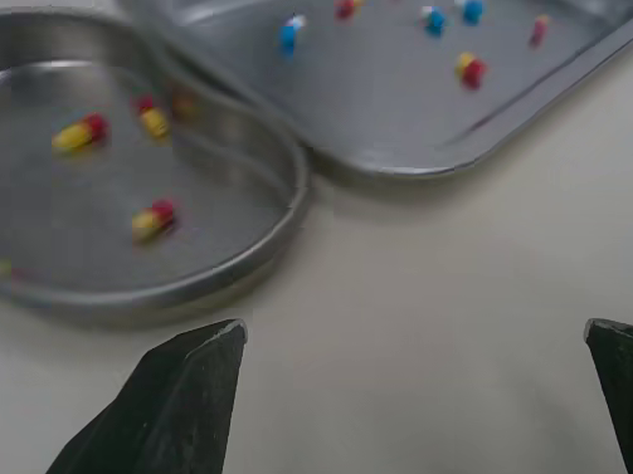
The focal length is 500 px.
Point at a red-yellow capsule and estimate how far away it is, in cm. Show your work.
Location: (87, 131)
Endpoints: (55, 148), (106, 122)
Apparent size = √((106 − 55)² + (148 − 122)²) = 57 px
Physical size ≈ 2.3 cm
Depth = focal length × physical size ÷ apparent size = 500 × 2.3 ÷ 57 = 20.2 cm
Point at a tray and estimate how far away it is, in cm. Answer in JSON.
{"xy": [53, 213], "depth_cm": 18.6}
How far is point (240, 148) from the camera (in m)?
0.205
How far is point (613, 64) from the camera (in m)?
0.314
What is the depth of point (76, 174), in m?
0.199
